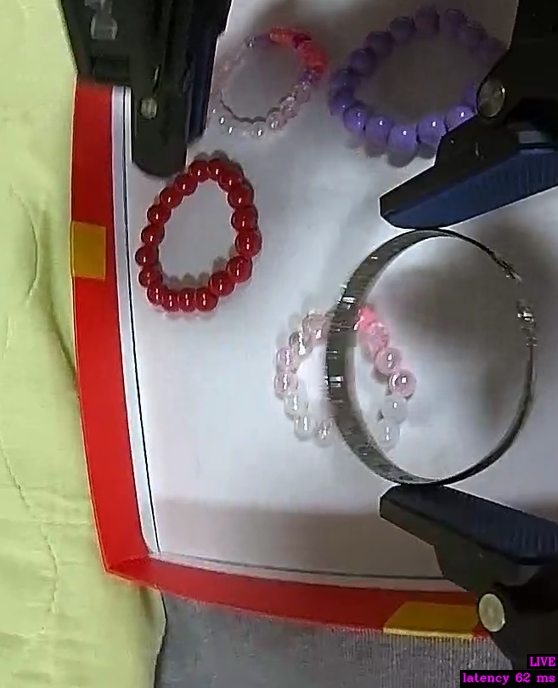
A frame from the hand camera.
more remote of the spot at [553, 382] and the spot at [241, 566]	the spot at [241, 566]
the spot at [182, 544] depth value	0.198 meters
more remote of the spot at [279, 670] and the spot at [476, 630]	the spot at [279, 670]
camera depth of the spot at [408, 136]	0.148 meters
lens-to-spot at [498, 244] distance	0.136 meters
